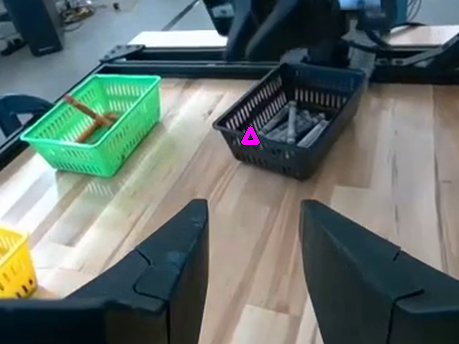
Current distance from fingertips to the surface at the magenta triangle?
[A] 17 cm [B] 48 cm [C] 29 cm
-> C
